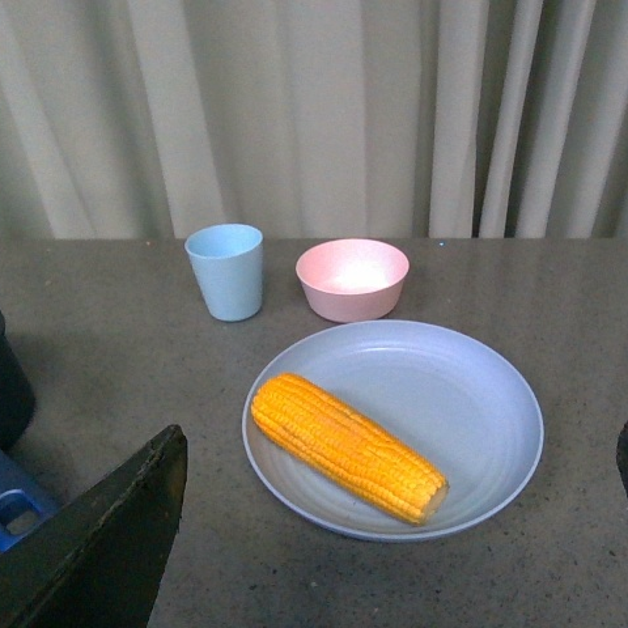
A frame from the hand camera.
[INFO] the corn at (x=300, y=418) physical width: 1.9 in.
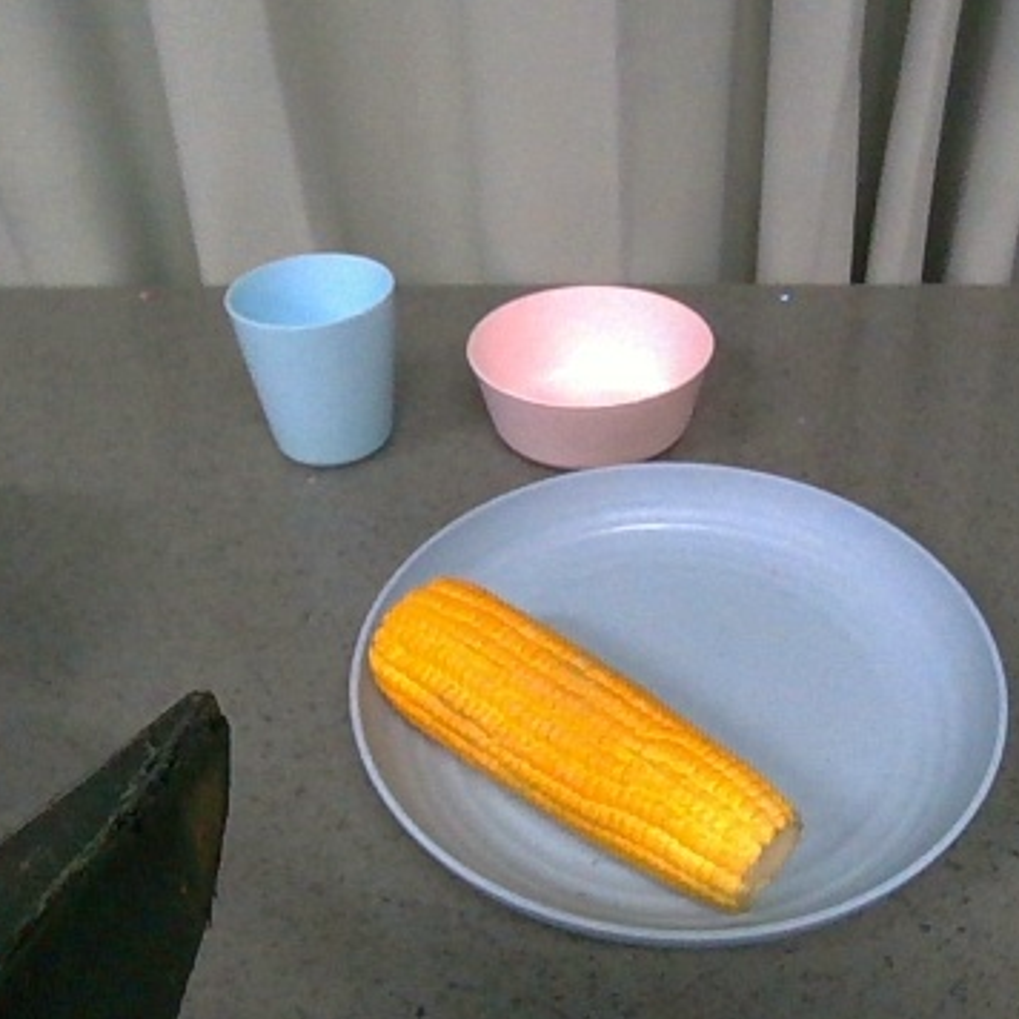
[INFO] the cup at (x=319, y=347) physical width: 2.7 in.
